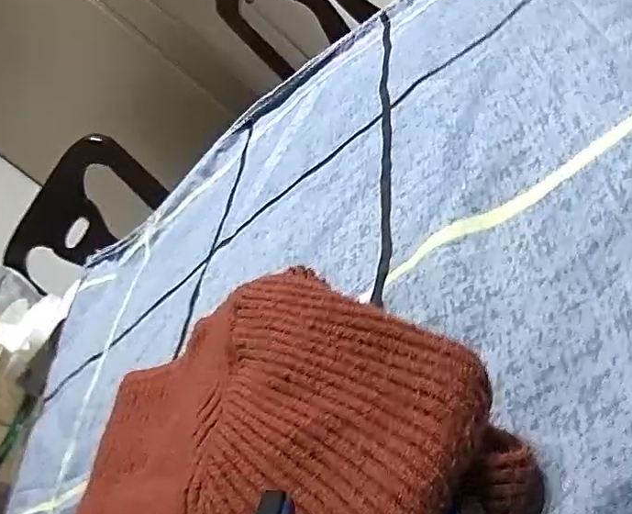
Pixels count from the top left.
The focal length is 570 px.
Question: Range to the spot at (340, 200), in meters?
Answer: 0.294 m

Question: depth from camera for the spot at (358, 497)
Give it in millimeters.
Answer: 107 mm

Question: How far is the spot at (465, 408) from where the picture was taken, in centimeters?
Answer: 11.2 cm

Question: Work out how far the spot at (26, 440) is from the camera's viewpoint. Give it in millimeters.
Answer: 654 mm

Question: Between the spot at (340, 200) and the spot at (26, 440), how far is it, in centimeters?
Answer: 59.9 cm

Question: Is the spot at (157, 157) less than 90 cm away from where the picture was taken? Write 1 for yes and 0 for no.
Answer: 0

